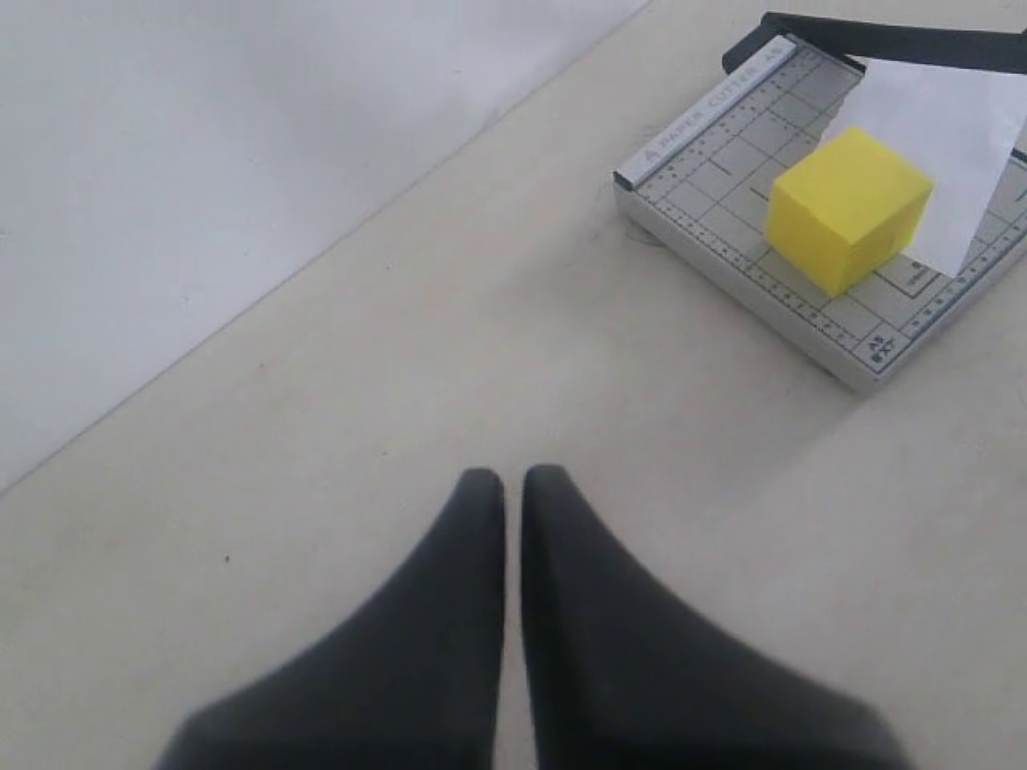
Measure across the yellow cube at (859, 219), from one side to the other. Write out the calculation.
Physical size: about 8.2 cm
Opposite edges: (797, 165), (896, 252)
Size in the image = sqrt((896 - 797)^2 + (252 - 165)^2) = 132 px
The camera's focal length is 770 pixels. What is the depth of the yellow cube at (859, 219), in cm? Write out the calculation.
Depth = focal length * physical size / size in the image = 770 * 8.2 / 132 = 47.8 cm
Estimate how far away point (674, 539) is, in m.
0.470
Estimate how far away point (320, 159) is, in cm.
56.5
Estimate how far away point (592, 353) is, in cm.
53.7
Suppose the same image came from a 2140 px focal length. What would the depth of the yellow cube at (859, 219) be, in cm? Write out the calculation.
Depth = focal length * physical size / size in the image = 2140 * 8.2 / 132 = 132.9 cm
